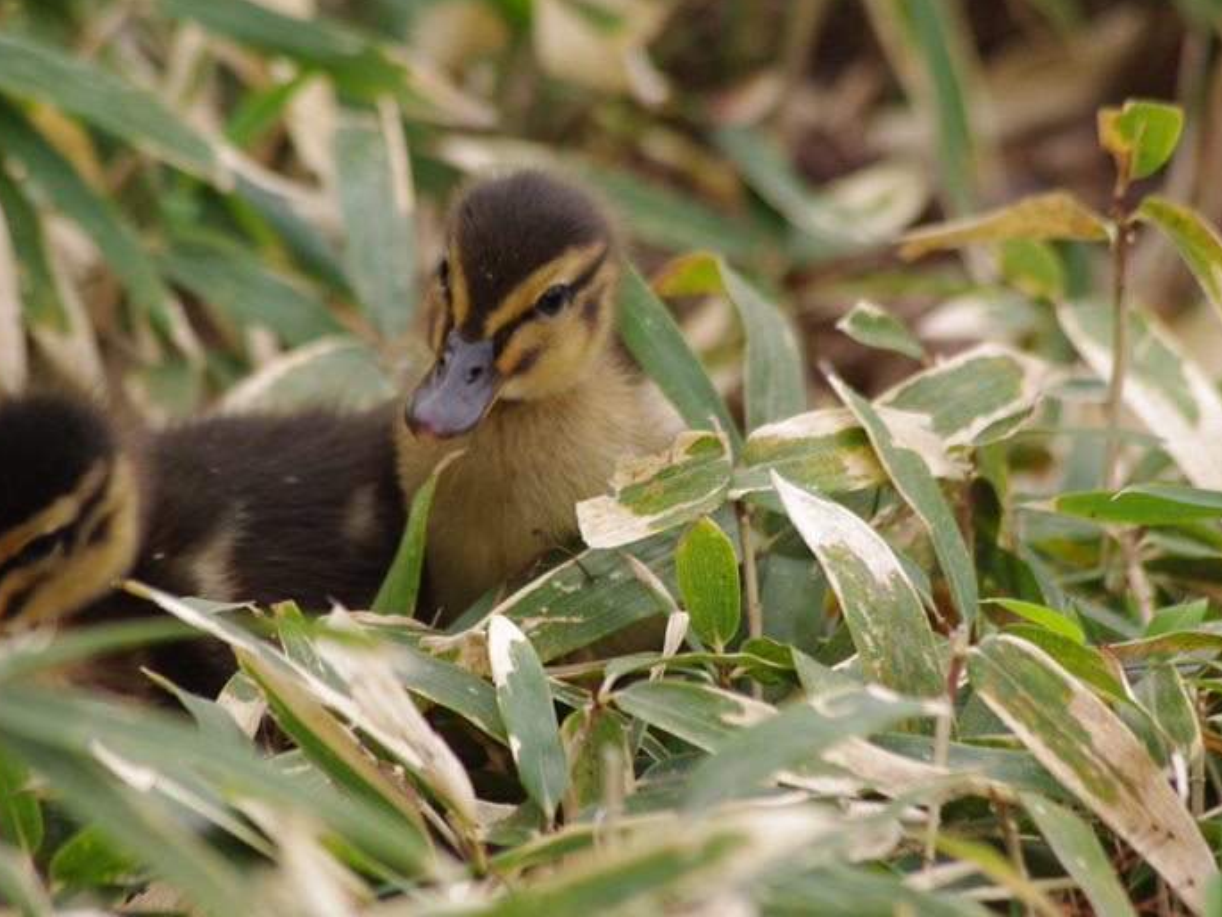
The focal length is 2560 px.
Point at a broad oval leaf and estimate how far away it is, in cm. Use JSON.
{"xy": [528, 712], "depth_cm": 45.9}
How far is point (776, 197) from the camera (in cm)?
74.4
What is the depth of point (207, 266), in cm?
63.9
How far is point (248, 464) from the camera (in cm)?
55.8
